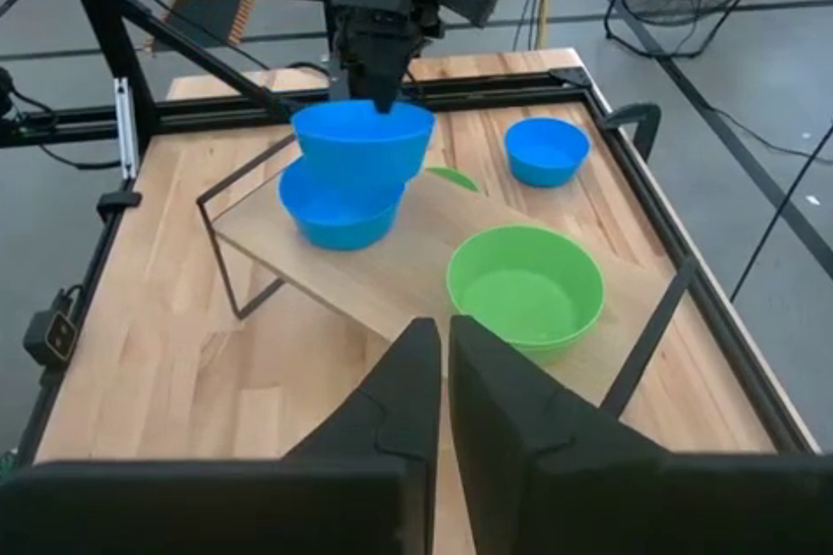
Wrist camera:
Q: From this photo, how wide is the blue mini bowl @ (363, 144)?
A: Around 10.3 centimetres, I'd say.
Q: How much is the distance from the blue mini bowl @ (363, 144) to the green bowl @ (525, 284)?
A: approx 17.8 centimetres
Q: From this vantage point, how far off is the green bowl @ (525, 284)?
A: Roughly 47.5 centimetres from the viewpoint.
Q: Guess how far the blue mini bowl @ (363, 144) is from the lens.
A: Roughly 44.1 centimetres from the viewpoint.
